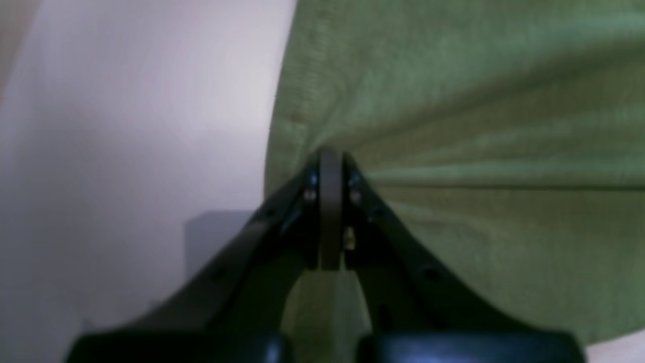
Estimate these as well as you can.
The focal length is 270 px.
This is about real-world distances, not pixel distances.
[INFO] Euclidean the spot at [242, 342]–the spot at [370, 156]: 10 cm.
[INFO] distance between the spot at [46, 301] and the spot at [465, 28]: 25 cm.
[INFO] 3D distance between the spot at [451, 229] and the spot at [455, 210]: 1 cm.
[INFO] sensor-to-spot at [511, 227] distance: 13 cm.
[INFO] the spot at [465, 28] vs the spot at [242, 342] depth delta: 8 cm.
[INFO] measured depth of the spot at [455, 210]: 13 cm.
